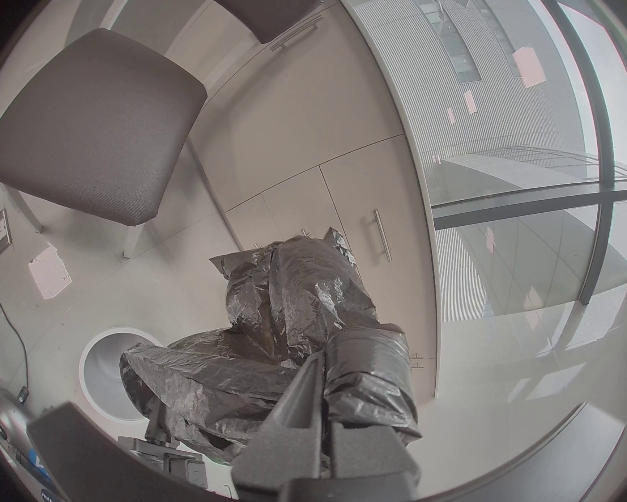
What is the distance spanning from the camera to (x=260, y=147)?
507mm

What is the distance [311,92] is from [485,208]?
2.615 ft

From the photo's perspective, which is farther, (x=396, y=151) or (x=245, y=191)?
(x=245, y=191)

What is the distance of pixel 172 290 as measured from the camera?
571mm

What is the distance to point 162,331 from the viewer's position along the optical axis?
51.1 centimetres

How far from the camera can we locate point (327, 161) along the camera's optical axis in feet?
1.470

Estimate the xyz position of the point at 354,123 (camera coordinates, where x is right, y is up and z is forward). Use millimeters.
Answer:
(88, 288, 372)

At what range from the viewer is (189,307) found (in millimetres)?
612

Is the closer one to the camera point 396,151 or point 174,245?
point 396,151

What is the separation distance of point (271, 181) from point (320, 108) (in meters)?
0.255

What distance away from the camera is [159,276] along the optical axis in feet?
1.778

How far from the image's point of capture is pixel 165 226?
0.585 m

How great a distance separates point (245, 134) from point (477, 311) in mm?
1507

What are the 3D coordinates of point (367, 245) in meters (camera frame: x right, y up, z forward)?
(0.152, 0.017, 0.513)

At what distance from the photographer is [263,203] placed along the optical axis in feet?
2.005

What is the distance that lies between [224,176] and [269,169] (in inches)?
8.63

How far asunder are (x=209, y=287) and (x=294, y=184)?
525 mm

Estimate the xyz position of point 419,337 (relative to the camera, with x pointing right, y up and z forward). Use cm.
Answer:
(39.1, -32.1, 59.1)

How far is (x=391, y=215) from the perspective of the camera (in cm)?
44.2

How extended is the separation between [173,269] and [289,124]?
0.611 meters

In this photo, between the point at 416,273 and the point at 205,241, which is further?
the point at 205,241

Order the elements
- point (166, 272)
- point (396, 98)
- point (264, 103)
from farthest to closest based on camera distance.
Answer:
1. point (166, 272)
2. point (264, 103)
3. point (396, 98)

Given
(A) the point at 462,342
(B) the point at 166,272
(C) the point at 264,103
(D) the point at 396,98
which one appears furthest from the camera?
(A) the point at 462,342
